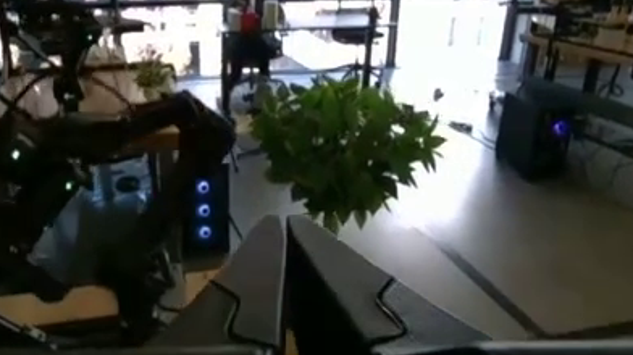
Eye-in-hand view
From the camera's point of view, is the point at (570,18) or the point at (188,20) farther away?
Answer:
The point at (188,20) lies farther out.
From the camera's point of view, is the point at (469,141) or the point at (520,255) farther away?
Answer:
The point at (469,141) lies farther out.
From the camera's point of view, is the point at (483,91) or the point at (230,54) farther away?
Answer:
The point at (483,91) lies farther out.
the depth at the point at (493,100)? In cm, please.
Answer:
That's 471 cm.
